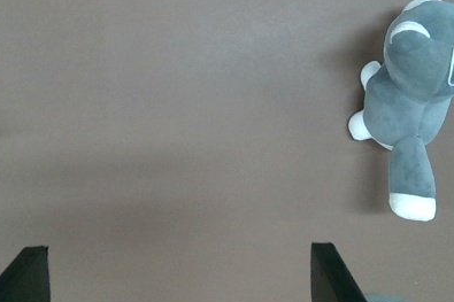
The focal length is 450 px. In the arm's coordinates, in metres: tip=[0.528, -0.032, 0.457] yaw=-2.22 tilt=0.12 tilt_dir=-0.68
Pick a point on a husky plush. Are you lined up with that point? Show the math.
Husky plush: pixel (440, 47)
Going straight down, the gripper lands at: (198, 133)
Error right in the picture ≈ 0.268 m
Error up in the picture ≈ 0.103 m
Picture right, in the arm's axes = (cos(yaw), sin(yaw)) = (cos(-2.22), sin(-2.22)) = (-0.605, -0.797)
Picture up, in the arm's axes = (-sin(yaw), cos(yaw)) = (0.797, -0.605)
Move = error right × picture right + error up × picture up = 0.268 × (-0.605, -0.797) + 0.103 × (0.797, -0.605) = (-0.080, -0.276) m
Target = tip + move = (0.528, -0.032) + (-0.080, -0.276) = (0.448, -0.308) m
Distance to move = √((-0.080)² + (-0.276)²) = 0.287 m
Lined up (within 0.02 m)? 0.287 ≥ 0.02, so no
